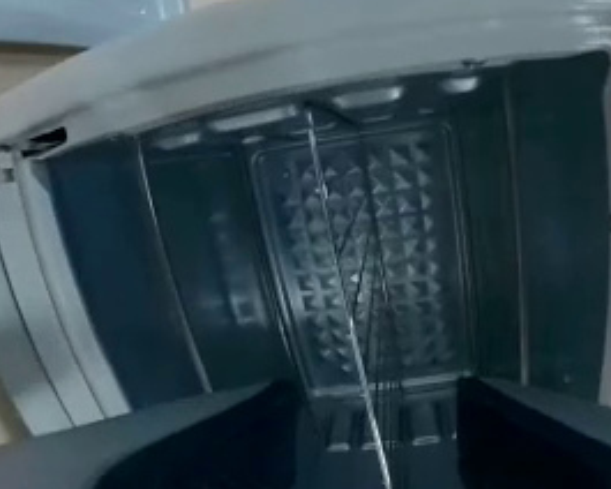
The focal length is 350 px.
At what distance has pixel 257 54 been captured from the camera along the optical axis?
0.09 m

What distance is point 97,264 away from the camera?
0.16 m

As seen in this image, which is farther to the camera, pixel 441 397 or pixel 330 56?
pixel 441 397

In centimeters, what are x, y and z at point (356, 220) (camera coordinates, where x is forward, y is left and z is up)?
(34.2, -4.9, 2.4)

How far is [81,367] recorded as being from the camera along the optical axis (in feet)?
0.50

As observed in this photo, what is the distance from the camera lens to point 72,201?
14.9 cm

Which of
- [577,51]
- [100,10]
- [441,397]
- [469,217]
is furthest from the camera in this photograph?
[441,397]

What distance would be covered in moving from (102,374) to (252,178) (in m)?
0.23

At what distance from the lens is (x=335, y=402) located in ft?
1.29

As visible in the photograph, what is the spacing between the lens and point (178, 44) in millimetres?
95

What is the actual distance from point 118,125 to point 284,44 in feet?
0.22

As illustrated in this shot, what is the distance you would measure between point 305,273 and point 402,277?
3.96 inches

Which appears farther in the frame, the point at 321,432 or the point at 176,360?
the point at 321,432

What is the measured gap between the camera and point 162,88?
0.338 feet

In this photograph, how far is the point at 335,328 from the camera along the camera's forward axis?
379 millimetres

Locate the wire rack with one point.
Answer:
(376, 400)

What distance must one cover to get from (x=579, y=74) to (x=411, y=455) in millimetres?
346

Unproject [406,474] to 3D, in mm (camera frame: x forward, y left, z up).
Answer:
(286, -84, -215)
